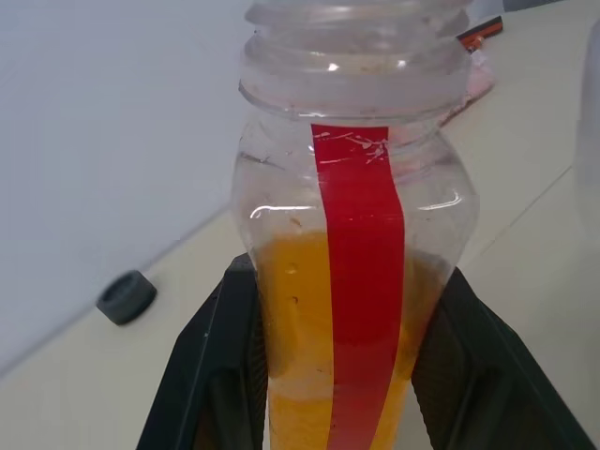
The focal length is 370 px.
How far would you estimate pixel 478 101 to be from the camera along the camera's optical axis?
1.439ft

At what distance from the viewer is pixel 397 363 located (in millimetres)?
70

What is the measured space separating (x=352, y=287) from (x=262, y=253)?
17 millimetres

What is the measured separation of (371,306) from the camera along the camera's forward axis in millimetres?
63

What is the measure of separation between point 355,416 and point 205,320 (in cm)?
3.8

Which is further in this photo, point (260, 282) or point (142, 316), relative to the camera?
point (142, 316)

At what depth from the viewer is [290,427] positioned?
8.1 cm

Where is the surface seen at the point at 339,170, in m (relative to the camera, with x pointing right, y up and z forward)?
(0.007, 0.010, 0.066)

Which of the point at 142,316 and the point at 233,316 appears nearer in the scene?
the point at 233,316

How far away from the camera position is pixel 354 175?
2.56 inches

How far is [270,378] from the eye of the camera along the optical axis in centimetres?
7.5

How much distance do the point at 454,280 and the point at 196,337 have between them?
4.9cm

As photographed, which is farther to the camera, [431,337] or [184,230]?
[184,230]

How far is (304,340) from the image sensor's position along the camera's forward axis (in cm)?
6.7

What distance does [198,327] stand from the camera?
0.063 meters

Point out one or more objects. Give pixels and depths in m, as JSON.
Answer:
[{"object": "orange drink", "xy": [292, 348], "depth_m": 0.069}]

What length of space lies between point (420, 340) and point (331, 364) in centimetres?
1.7

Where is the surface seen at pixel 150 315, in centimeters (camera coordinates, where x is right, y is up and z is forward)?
(-17.6, -10.3, 43.2)
